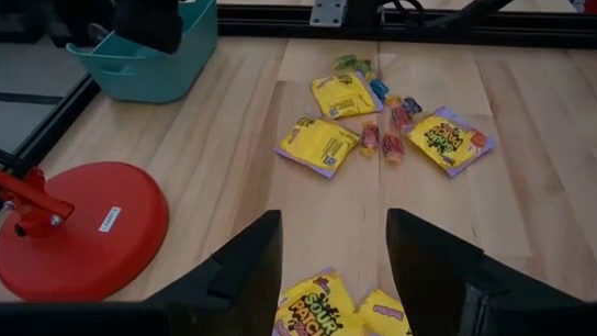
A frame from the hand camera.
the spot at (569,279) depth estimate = 29.6 centimeters
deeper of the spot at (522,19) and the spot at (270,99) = The spot at (522,19)
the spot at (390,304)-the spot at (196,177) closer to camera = The spot at (390,304)
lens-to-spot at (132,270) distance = 30.5 centimeters
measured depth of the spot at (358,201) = 35.6 centimeters
